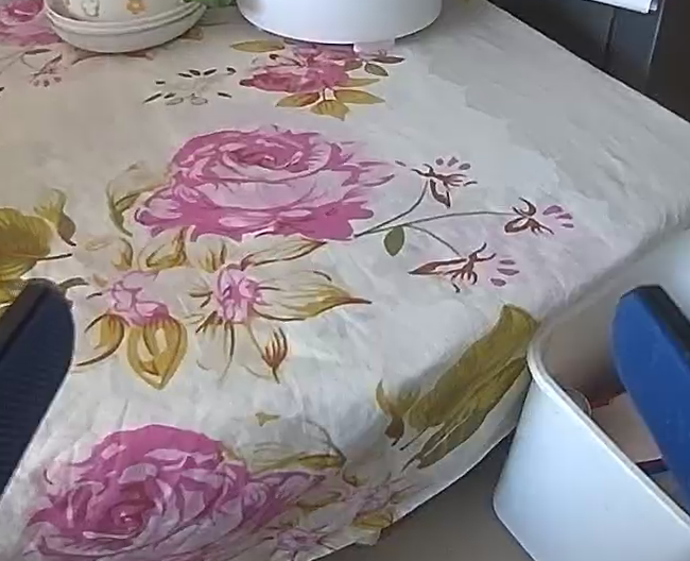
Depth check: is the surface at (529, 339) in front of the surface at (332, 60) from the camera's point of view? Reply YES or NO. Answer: YES
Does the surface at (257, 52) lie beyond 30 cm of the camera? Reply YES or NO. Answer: YES
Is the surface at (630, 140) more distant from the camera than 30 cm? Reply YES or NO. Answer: YES
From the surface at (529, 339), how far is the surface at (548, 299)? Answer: ~3.3 cm
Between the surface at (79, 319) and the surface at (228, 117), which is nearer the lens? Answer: the surface at (79, 319)
